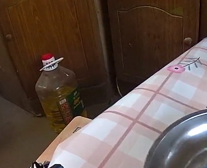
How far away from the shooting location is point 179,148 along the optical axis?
0.227 m

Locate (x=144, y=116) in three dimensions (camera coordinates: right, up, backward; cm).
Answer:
(5.4, -4.3, -28.6)

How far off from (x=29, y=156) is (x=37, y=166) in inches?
28.17

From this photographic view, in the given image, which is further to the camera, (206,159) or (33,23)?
(33,23)

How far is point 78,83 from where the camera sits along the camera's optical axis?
1.013 metres

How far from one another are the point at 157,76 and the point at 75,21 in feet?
1.983

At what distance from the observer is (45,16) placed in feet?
2.761

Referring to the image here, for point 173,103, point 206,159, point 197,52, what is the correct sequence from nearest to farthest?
1. point 206,159
2. point 173,103
3. point 197,52

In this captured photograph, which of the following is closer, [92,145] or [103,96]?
[92,145]

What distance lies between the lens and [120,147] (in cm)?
24.8

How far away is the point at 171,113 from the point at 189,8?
0.513 meters

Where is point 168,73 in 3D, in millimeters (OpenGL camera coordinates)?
(110, 19, -368)

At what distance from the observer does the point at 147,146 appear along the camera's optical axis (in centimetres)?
24.7

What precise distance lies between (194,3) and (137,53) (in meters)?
0.323

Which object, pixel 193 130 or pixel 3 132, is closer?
pixel 193 130

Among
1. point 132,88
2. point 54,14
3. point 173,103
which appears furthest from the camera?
point 132,88

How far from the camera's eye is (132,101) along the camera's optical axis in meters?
0.313

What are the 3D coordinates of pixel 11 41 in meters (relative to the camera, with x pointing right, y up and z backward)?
(-0.395, 0.189, -0.877)

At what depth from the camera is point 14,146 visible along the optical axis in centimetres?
96.7

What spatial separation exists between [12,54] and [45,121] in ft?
1.219

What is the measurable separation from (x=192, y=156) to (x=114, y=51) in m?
0.774

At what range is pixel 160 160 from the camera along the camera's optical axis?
0.695 ft

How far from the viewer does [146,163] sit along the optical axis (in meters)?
0.206
